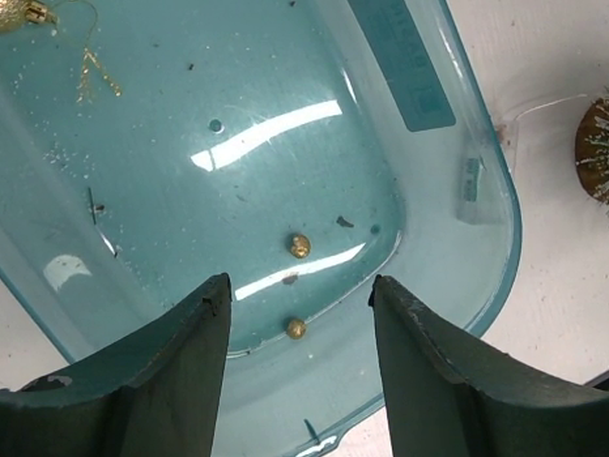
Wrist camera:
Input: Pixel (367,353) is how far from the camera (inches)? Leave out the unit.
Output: 15.3
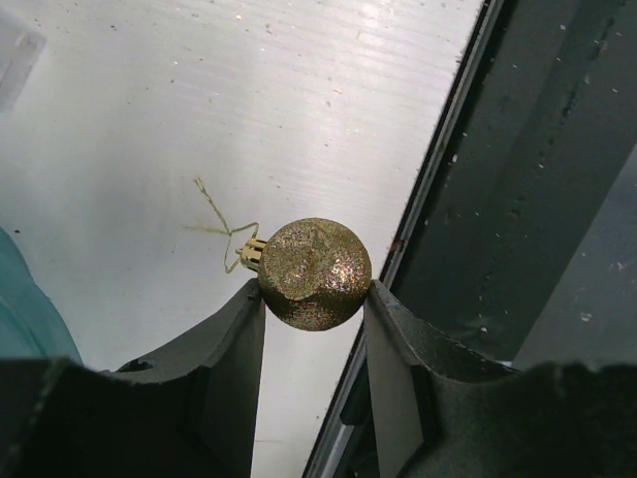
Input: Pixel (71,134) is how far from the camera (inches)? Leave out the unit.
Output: 6.9
